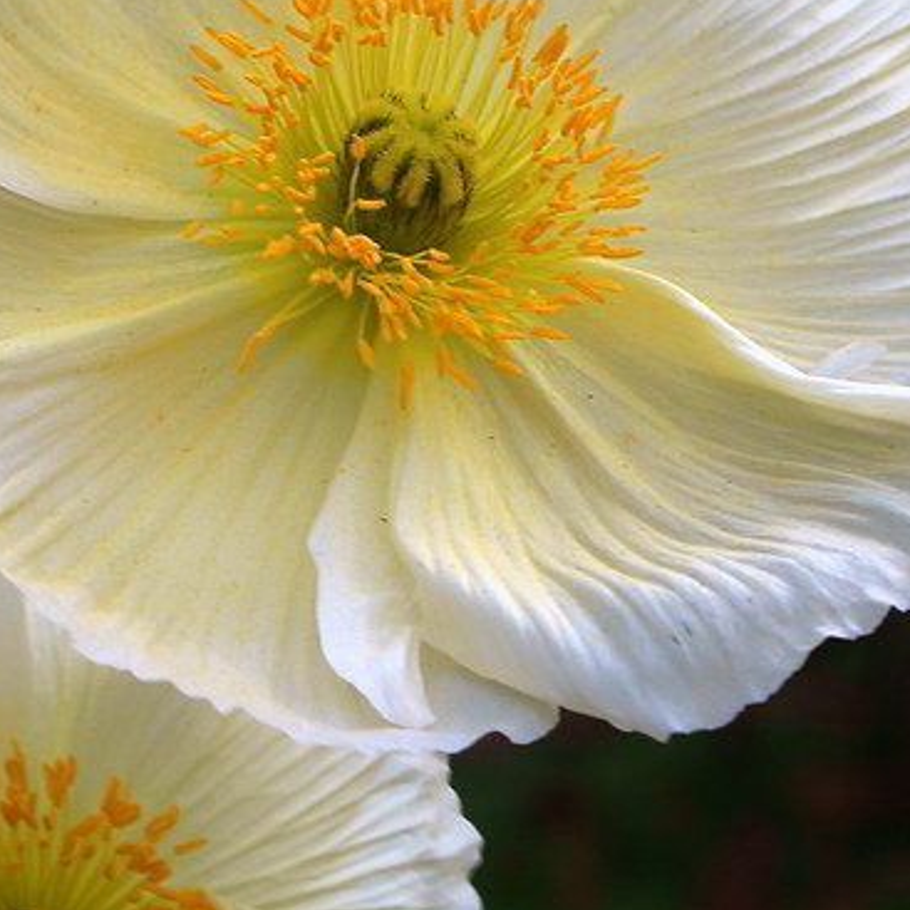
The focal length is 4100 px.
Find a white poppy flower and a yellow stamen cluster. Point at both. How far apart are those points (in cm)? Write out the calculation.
White poppy flower: pixel (420, 192), depth ≈ 30.8 cm
Yellow stamen cluster: pixel (457, 112), depth ≈ 31.1 cm
Offset in the image plane ≈ 0.7 cm
Depth offset = 31.1 - 30.8 = 0.3 cm
Total distance = sqrt(offset in the image plane^2 + depth offset^2) = sqrt(0.7^2 + 0.3^2) = 0.8 cm
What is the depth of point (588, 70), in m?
0.30
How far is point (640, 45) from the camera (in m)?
0.30
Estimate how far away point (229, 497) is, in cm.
29.3
